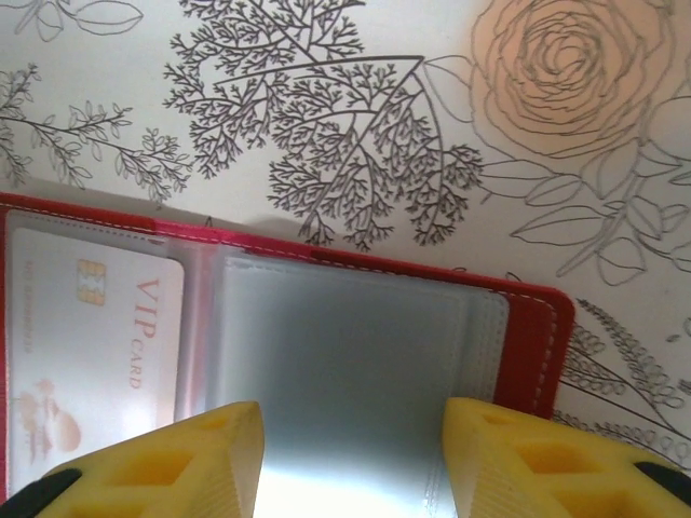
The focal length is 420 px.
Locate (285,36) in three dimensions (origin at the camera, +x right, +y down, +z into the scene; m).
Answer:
(-0.014, -0.051, 0.096)

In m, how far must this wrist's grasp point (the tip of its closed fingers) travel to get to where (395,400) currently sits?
0.01

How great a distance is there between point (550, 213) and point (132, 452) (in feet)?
0.29

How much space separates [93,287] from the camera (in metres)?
0.11

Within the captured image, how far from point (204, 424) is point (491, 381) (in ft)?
0.19

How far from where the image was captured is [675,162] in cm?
8.0

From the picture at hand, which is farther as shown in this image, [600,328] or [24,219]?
[24,219]

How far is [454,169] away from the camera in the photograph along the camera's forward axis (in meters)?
0.09

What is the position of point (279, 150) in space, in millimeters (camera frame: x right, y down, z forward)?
(-17, -26, 100)

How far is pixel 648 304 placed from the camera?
8.5 centimetres

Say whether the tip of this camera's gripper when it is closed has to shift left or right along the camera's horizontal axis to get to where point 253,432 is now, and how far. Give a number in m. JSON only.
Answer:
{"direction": "left", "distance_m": 0.020}

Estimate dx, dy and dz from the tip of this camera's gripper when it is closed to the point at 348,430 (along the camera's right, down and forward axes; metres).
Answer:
(-0.001, 0.005, 0.007)

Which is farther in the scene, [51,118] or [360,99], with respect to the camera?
[51,118]

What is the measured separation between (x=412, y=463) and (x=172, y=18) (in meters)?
0.12

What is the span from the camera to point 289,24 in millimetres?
95

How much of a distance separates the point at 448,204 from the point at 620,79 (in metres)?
0.04

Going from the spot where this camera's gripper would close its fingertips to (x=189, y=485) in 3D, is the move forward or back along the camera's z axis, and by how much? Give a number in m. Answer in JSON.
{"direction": "back", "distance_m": 0.034}

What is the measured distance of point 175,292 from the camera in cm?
10.4

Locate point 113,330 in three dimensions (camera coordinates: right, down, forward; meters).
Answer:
(-0.062, 0.019, 0.110)

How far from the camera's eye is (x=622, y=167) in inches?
3.25

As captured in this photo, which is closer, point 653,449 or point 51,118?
point 653,449

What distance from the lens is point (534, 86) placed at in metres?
0.08

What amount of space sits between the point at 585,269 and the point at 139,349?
0.354ft

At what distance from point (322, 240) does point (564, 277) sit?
5.4cm

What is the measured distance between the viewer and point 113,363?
4.39 inches
